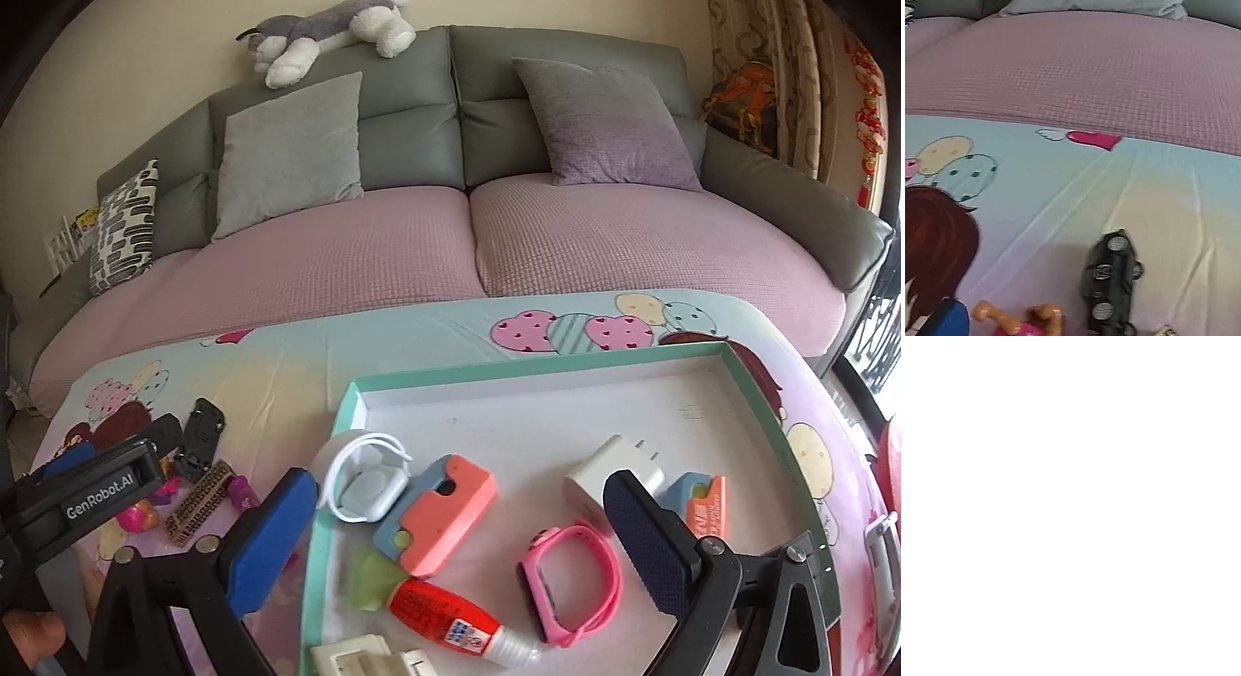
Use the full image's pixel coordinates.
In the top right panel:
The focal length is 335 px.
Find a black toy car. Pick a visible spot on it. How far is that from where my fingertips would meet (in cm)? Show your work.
Where the fingertips would meet: at (1105, 295), depth ≈ 13.1 cm
Black toy car: at (1111, 290), depth ≈ 17.9 cm
Forward = object depth - fingertip depth = 17.9 - 13.1 = 4.8 cm
Right of the fingertips ≈ 0.3 cm
Down from the fingertips ≈ 1.1 cm
Distance = sqrt(forward^2 + right^2 + down^2) = sqrt(4.8^2 + 0.3^2 + 1.1^2) = 4.9 cm
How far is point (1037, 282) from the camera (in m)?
0.210
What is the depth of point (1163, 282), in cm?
21.2
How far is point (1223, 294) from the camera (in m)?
0.205
